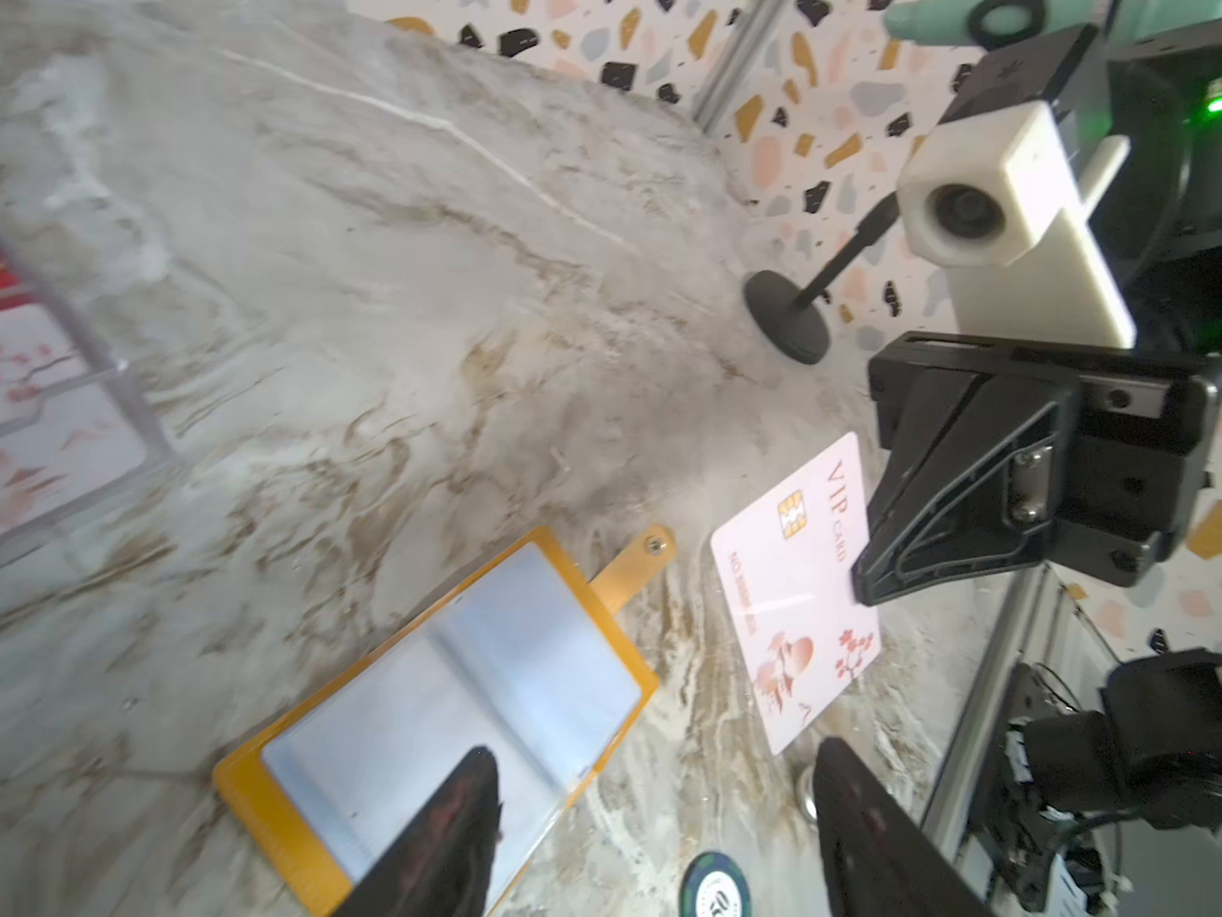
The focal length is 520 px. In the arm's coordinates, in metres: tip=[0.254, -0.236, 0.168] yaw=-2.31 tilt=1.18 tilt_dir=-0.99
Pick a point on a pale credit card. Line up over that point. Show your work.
Pale credit card: pixel (796, 586)
Where the gripper would land: (441, 846)
Gap right in the picture ~ 0.051 m
Gap up in the picture ~ 0.051 m
Picture right, in the arm's axes = (cos(yaw), sin(yaw)) = (cos(-2.31), sin(-2.31)) = (-0.674, -0.739)
Picture up, in the arm's axes = (-sin(yaw), cos(yaw)) = (0.739, -0.674)
Move = gap right * picture right + gap up * picture up = 0.051 * (-0.674, -0.739) + 0.051 * (0.739, -0.674) = (0.003, -0.072) m
New position = tip + move = (0.254, -0.236) + (0.003, -0.072) = (0.257, -0.308) m
Length of the move = sqrt(0.003**2 + (-0.072)**2) = 0.072 m
Lined up before the move (within 0.02 m)? 0.072 >= 0.02, so no
